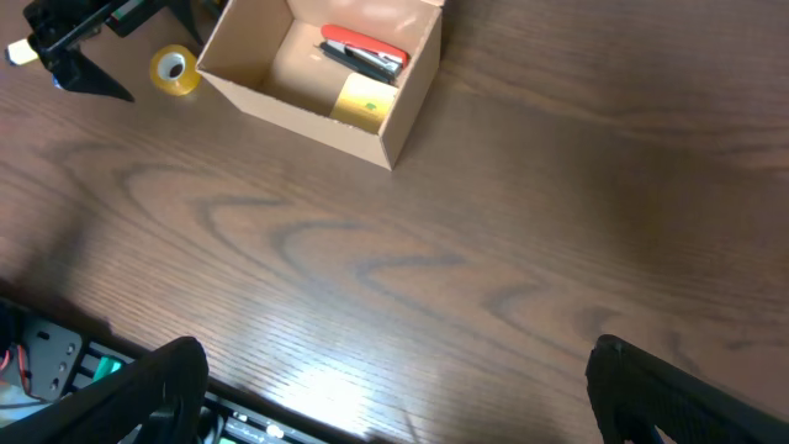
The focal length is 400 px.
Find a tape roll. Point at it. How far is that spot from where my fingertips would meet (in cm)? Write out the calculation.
Where the fingertips would meet: at (390, 367), depth ≈ 9.5 cm
Tape roll: at (174, 63), depth ≈ 46.9 cm
Forward = object depth - fingertip depth = 46.9 - 9.5 = 37.4 cm
Right of the fingertips ≈ -25.6 cm
Down from the fingertips ≈ -22.0 cm
Distance = √(forward² + right² + down²) = √(37.4² + (-25.6)² + (-22.0)²) = 50.4 cm
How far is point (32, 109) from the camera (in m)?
0.49
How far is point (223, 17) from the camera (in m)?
0.37
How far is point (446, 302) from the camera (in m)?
0.41
